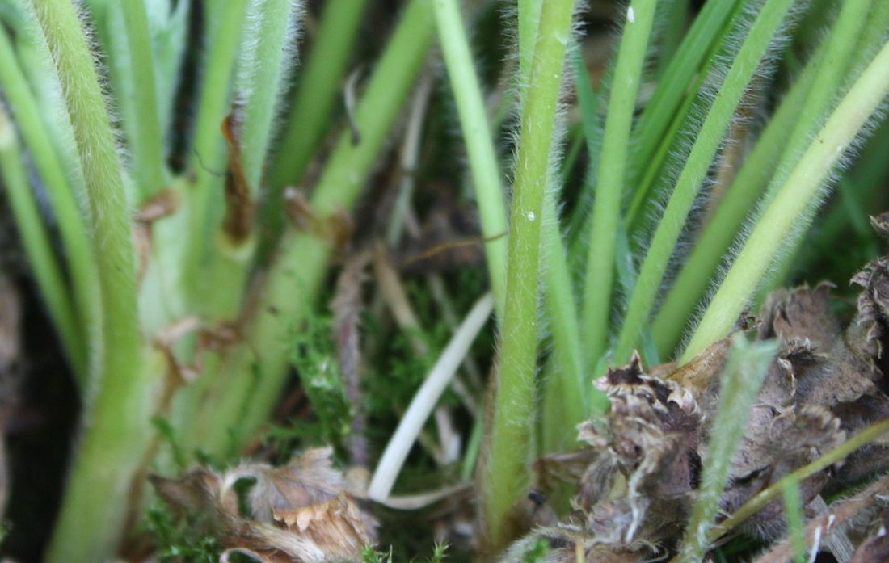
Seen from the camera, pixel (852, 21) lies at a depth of 0.148 m.
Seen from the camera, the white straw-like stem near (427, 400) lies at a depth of 0.180 m.
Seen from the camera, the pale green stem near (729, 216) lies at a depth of 0.160 m.
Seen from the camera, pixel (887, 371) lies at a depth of 0.151 m.
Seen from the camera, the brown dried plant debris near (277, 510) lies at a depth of 0.159 m.
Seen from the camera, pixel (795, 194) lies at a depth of 0.142 m.
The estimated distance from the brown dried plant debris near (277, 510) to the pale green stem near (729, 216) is 0.067 m.
